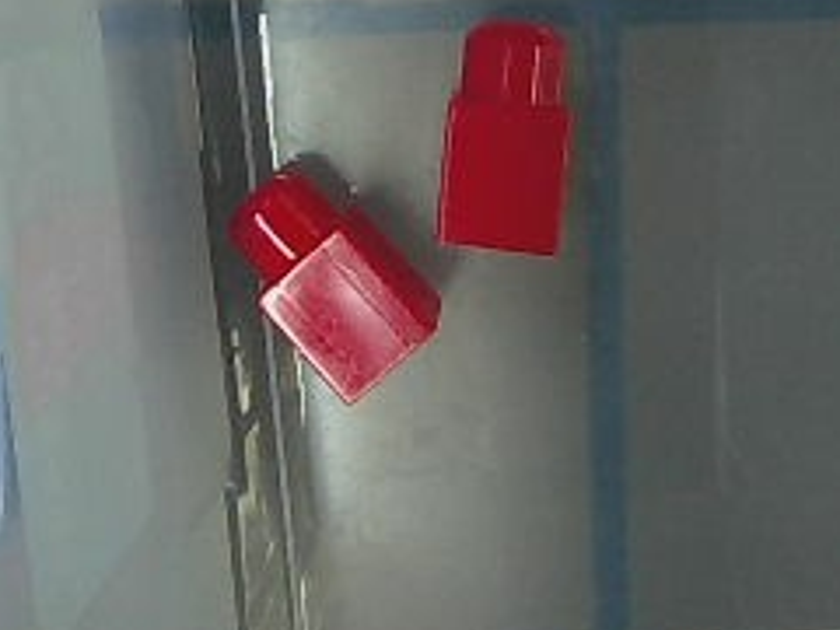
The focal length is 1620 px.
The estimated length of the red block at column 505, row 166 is 6 cm.
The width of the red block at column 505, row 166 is 3 cm.
